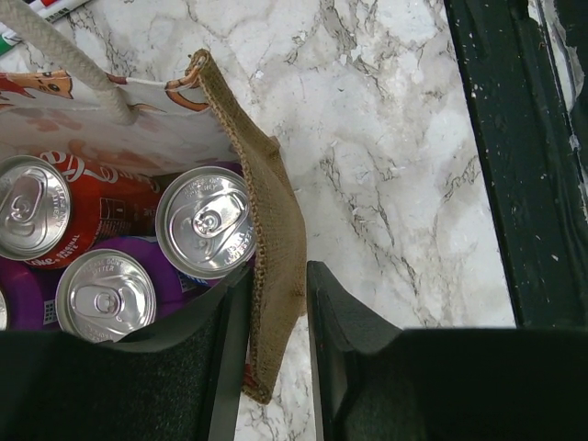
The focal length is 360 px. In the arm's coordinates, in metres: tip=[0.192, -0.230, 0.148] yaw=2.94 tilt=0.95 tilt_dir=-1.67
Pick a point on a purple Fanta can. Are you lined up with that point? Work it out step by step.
Purple Fanta can: pixel (28, 289)
Where the gripper would land, going straight down: (279, 270)
Error right in the image ≈ -0.141 m
Error up in the image ≈ -0.013 m
Image right, in the arm's axes = (cos(yaw), sin(yaw)) = (cos(2.94), sin(2.94)) = (-0.980, 0.200)
Image up, in the arm's axes = (-sin(yaw), cos(yaw)) = (-0.200, -0.980)
Move = error right × image right + error up × image up = -0.141 × (-0.980, 0.200) + (-0.013) × (-0.200, -0.980) = (0.141, -0.015) m
Target = tip + move = (0.192, -0.230) + (0.141, -0.015) = (0.333, -0.245) m
Length of the move = √(0.141² + (-0.015)²) = 0.142 m
Lined up (within 0.02 m)? 0.142 ≥ 0.02, so no
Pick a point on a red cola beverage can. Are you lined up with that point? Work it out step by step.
Red cola beverage can: pixel (64, 202)
Where the gripper would land, going straight down: (279, 270)
Error right in the image ≈ -0.113 m
Error up in the image ≈ 0.033 m
Image right, in the arm's axes = (cos(yaw), sin(yaw)) = (cos(2.94), sin(2.94)) = (-0.980, 0.200)
Image up, in the arm's axes = (-sin(yaw), cos(yaw)) = (-0.200, -0.980)
Move = error right × image right + error up × image up = -0.113 × (-0.980, 0.200) + 0.033 × (-0.200, -0.980) = (0.104, -0.055) m
Target = tip + move = (0.192, -0.230) + (0.104, -0.055) = (0.296, -0.285) m
Length of the move = √(0.104² + (-0.055)²) = 0.118 m
Lined up (within 0.02 m)? 0.118 ≥ 0.02, so no
